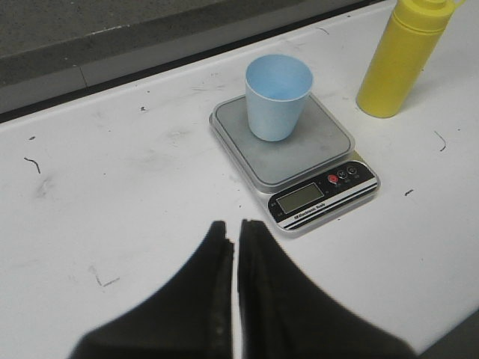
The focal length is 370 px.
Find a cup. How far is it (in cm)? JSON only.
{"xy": [278, 78], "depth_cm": 43.5}
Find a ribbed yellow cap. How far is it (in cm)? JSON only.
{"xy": [423, 15], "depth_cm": 40.2}
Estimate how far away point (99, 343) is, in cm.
5.6
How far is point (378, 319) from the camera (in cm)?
36.7
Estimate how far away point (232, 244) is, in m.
0.113
